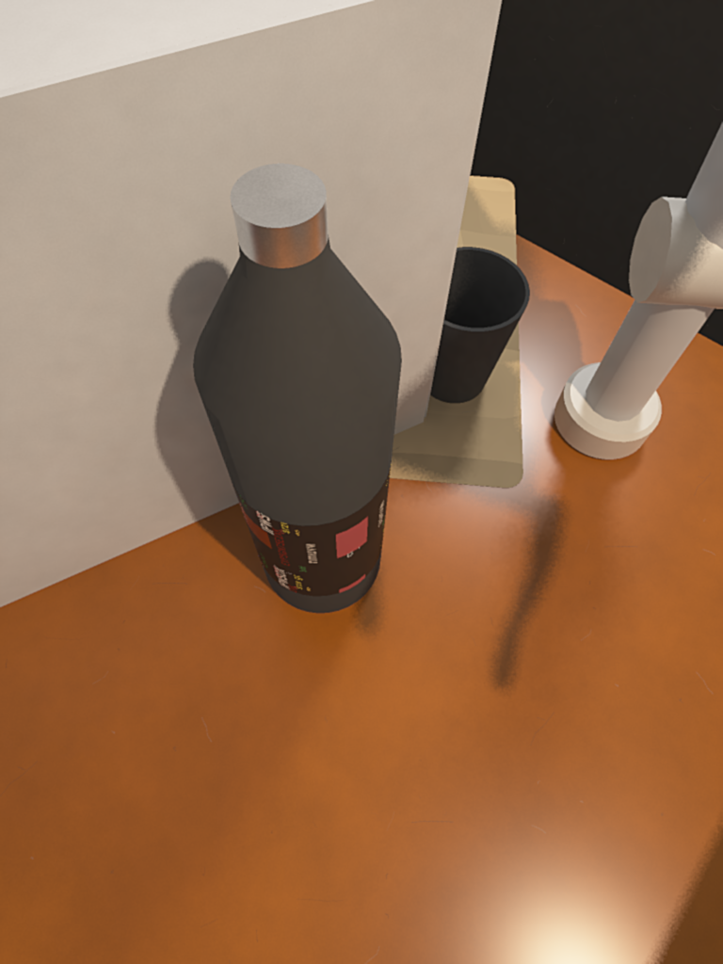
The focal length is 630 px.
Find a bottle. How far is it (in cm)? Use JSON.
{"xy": [301, 393], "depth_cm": 23.4}
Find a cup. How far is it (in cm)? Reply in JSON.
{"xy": [477, 305], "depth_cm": 51.5}
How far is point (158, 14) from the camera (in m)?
0.226
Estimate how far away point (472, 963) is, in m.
0.358
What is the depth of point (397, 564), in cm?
46.9
